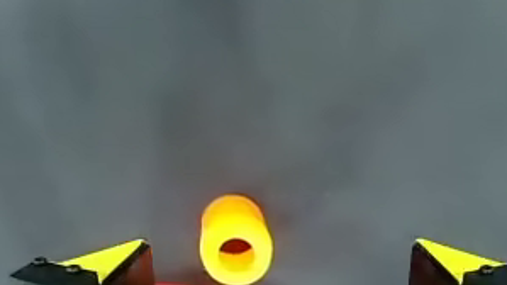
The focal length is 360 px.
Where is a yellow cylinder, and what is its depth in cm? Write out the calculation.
Position in the image: (234, 243)
Endpoints: (200, 240), (272, 240)
Span in pixels = 272 - 200 = 72 px
True span: about 2.7 cm
Depth = focal length * true span / span in pixels = 360 * 2.7 / 72 = 13.5 cm
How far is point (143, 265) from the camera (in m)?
0.094
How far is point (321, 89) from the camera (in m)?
0.193
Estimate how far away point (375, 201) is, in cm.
19.3
